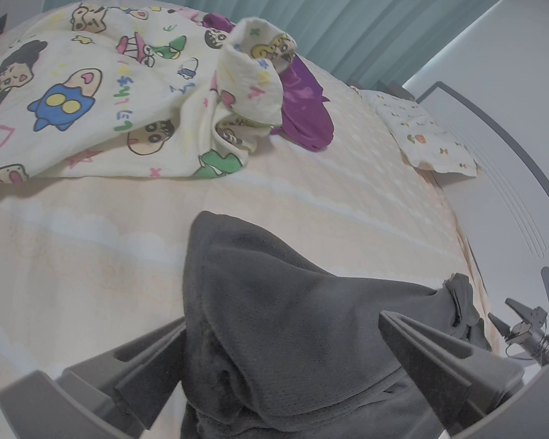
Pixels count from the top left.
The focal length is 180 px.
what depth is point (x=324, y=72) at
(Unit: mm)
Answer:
766 mm
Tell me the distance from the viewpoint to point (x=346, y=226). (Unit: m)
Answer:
0.184 m
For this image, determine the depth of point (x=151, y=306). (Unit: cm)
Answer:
8.0 cm
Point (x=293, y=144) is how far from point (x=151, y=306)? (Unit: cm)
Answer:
20.9 cm
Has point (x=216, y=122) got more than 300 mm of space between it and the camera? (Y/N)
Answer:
N
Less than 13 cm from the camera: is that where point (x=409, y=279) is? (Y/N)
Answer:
N
